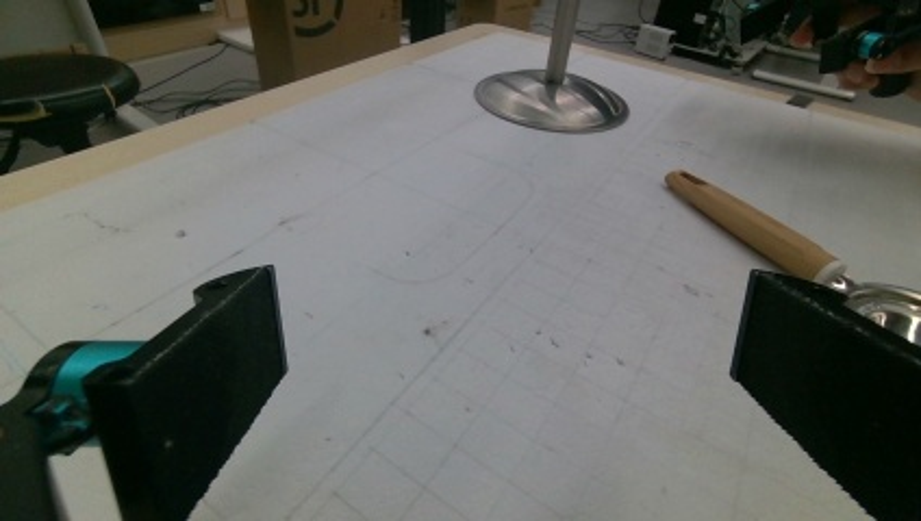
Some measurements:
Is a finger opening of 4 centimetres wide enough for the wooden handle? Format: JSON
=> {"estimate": true}
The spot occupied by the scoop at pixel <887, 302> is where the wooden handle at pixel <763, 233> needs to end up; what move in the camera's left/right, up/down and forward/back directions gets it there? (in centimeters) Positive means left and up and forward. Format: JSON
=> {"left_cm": -4.0, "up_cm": -3.8, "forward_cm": -3.8}
